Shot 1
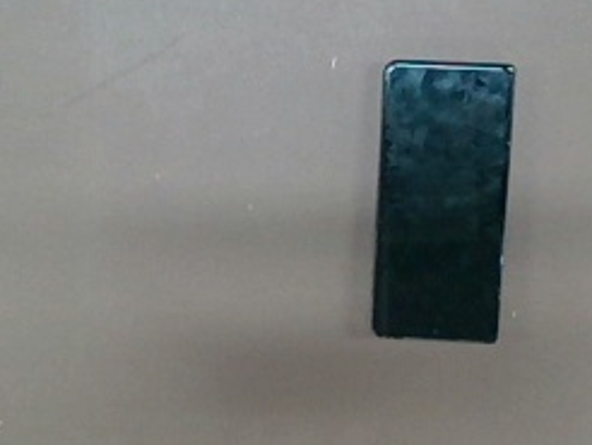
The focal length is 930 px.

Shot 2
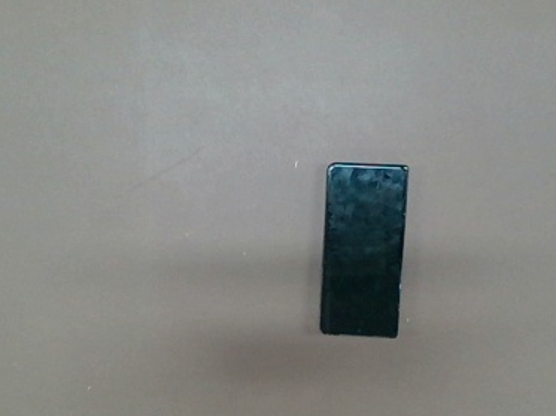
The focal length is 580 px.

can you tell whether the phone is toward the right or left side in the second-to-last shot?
right
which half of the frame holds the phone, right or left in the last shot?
right
